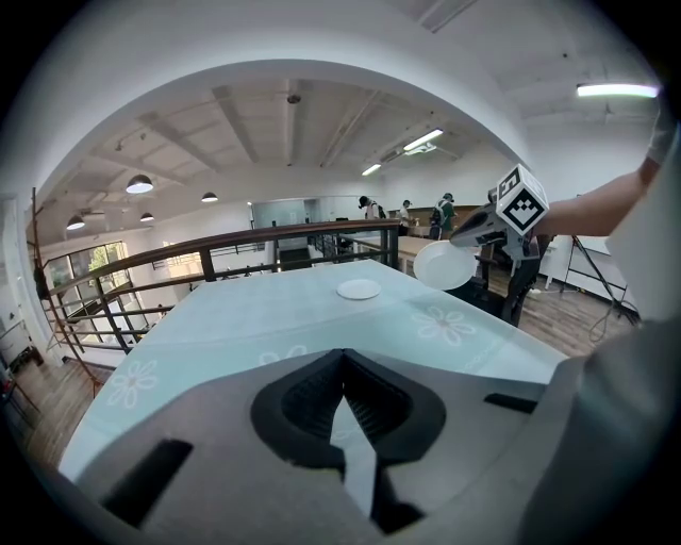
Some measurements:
In three-dimensional space, how far apart are point <302, 208> and the white plate at <446, 265>, in m?
Answer:
6.16 m
which is nearer, the white plate at <446, 265> or point <223, 203>
Answer:
the white plate at <446, 265>
Calculate the distance from point <231, 216> to point <391, 353>. Measure in m.
Answer:
6.62 m
Please tell me the depth of point <420, 276> as seen from the camera. Measure in m.
Answer:
0.40 m
what is distance of point <391, 353> to the camera
Measure in m.
Answer:
0.28 m
